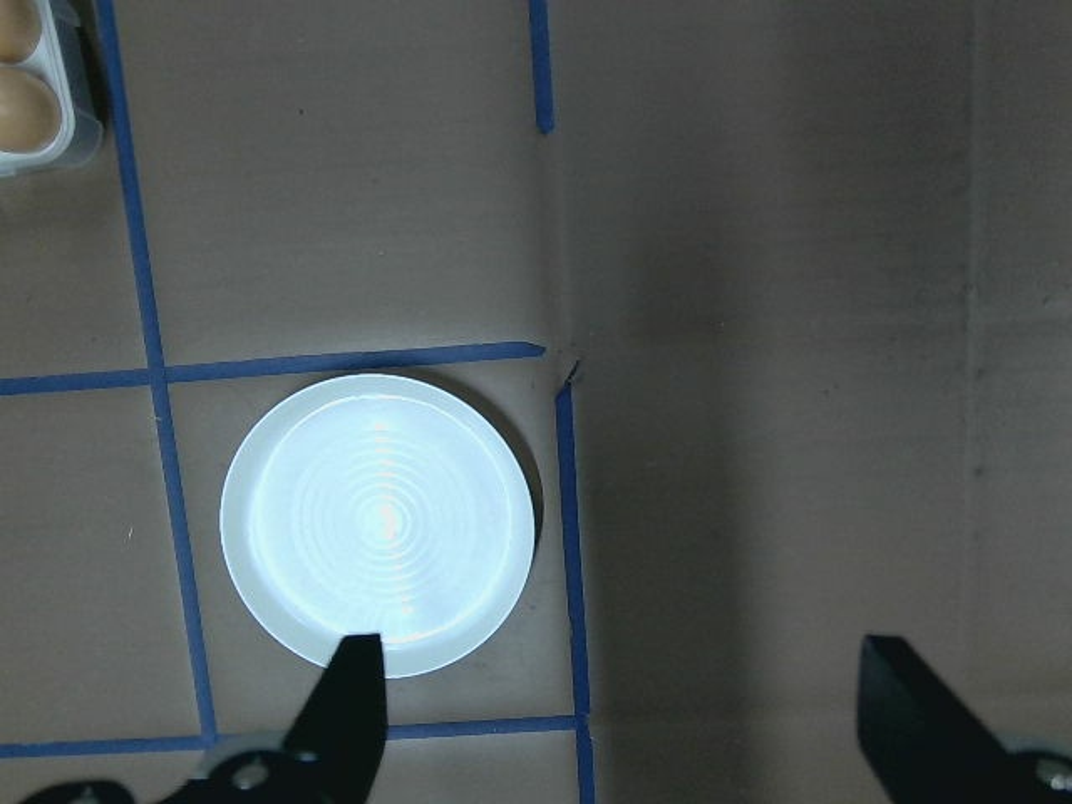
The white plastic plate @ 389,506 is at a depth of 46 cm.
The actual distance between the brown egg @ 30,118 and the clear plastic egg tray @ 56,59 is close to 4 cm.
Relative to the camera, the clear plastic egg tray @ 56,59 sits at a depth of 40 cm.
